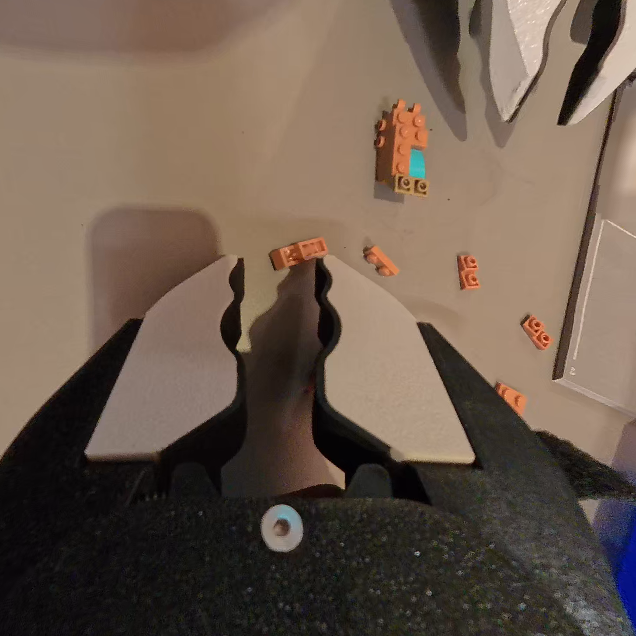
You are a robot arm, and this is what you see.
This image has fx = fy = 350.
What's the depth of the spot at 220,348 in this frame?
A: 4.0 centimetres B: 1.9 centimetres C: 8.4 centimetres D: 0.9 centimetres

C: 8.4 centimetres

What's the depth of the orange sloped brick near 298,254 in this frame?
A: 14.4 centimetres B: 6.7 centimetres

A: 14.4 centimetres

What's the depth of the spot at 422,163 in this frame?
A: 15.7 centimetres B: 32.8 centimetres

A: 15.7 centimetres

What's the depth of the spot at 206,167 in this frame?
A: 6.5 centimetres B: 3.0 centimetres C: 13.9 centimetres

C: 13.9 centimetres

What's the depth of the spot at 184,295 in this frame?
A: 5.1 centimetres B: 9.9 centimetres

B: 9.9 centimetres

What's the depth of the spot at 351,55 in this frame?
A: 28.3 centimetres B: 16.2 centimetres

B: 16.2 centimetres

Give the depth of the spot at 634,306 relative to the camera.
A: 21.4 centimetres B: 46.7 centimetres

A: 21.4 centimetres

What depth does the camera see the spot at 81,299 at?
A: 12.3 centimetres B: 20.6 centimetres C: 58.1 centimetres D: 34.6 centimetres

A: 12.3 centimetres

